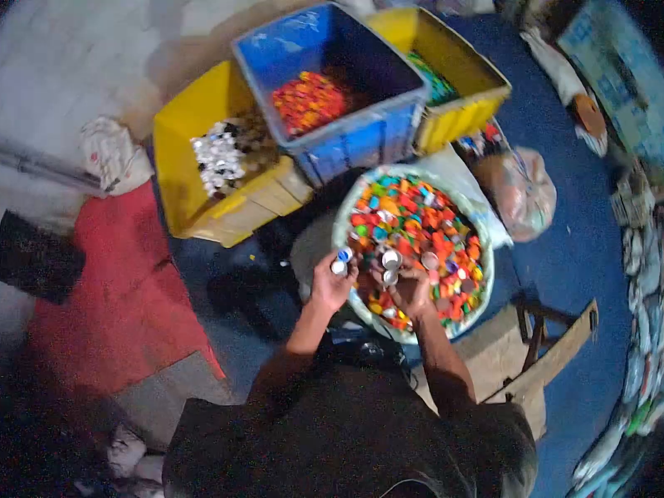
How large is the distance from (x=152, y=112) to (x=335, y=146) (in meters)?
1.357

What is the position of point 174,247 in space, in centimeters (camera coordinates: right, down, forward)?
(-106.9, -0.9, 150.1)

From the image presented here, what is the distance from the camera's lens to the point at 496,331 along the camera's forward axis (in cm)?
124.6

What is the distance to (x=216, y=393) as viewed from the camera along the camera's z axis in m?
1.350

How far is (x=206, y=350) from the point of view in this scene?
1434mm

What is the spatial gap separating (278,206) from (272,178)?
16.8 cm

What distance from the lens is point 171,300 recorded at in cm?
148.6

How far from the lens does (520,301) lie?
4.170 feet

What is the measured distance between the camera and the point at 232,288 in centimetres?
144.2

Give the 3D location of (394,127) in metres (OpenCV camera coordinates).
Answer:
(0.179, -0.340, 0.642)

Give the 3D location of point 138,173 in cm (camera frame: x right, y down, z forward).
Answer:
(-132.1, -52.5, 132.1)

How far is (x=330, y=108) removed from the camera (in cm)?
91.4

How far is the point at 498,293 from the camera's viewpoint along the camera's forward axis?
51.76 inches

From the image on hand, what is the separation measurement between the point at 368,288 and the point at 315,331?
22.1 centimetres

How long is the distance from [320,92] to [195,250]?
119.0 centimetres

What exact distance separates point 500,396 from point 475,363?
1.635 ft

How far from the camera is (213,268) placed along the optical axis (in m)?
1.442
